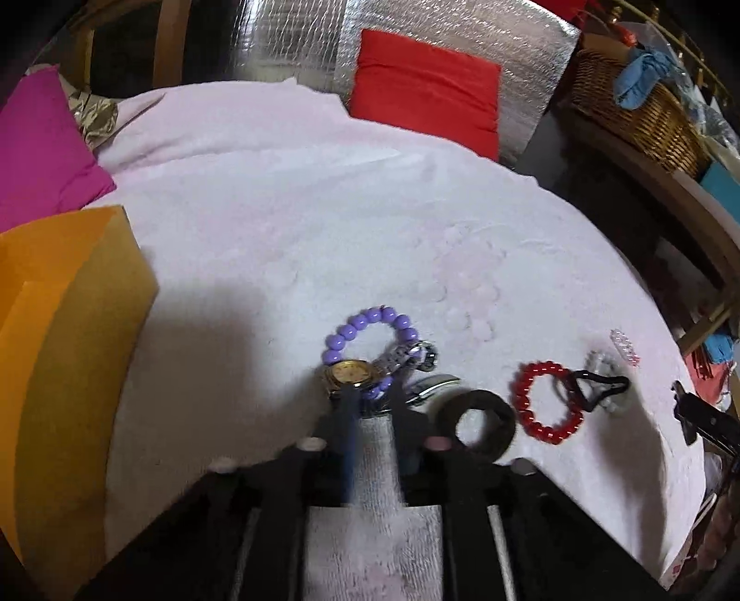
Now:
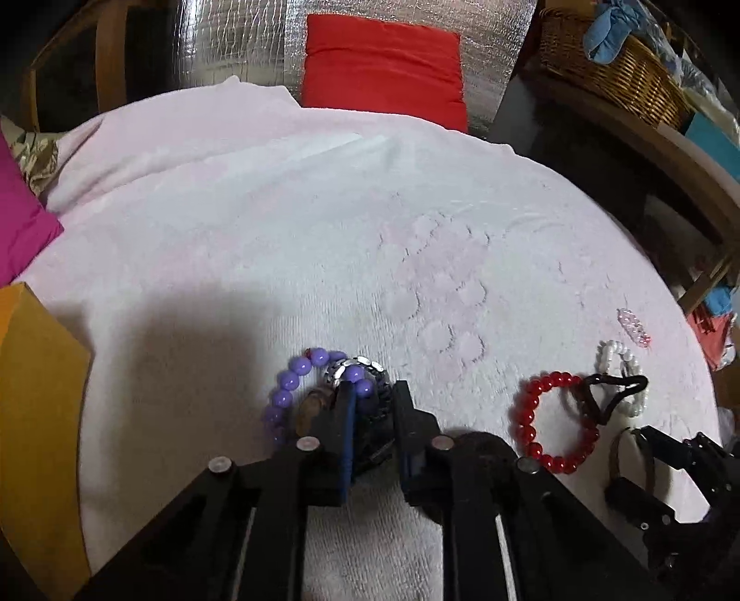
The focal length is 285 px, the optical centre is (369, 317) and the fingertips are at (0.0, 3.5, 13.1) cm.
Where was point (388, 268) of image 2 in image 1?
[421, 263]
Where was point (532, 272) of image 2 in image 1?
[540, 284]
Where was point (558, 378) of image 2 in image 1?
[551, 366]
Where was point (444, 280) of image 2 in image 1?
[466, 279]
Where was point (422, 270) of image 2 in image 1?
[449, 268]
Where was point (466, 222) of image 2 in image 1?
[488, 237]
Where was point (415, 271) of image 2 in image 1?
[443, 268]
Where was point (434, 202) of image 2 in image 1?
[462, 217]
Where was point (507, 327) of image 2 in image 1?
[513, 321]
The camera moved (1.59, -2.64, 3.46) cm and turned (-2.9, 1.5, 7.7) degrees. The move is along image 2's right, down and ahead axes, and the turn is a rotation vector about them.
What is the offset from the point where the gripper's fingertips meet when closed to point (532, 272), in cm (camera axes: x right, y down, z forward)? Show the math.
Match in image 1: (540, 284)
Lens distortion: too large to triangulate
Depth by eye: about 19.9 cm
Right of the camera: about 13.0 cm
Down from the camera: about -3.6 cm
Offset = (right, down, depth) - fingertips = (13.0, -3.6, 19.9) - (0.0, 3.5, 13.1) = (13.0, -7.1, 6.8) cm
Would closing now pinch that exact spot? no
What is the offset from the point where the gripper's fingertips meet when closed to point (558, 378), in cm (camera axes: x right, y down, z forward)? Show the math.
Match in image 1: (551, 366)
Lens distortion: too large to triangulate
Depth by eye: about 13.6 cm
Right of the camera: about 10.9 cm
Down from the camera: about 3.5 cm
Offset = (right, down, depth) - fingertips = (10.9, 3.5, 13.6) - (0.0, 3.5, 13.1) = (10.9, 0.0, 0.5) cm
Would closing now pinch that exact spot? no
